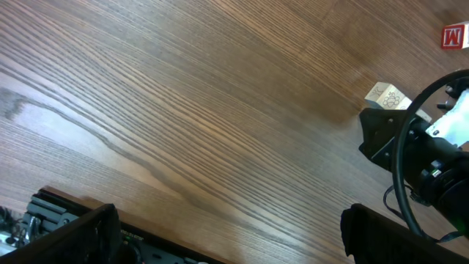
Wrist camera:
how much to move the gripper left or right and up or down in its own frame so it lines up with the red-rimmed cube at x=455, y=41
right: 29.5 centimeters; up: 4.3 centimeters
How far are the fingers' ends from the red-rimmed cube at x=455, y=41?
40.0 centimeters
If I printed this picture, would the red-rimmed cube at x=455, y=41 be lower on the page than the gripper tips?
no
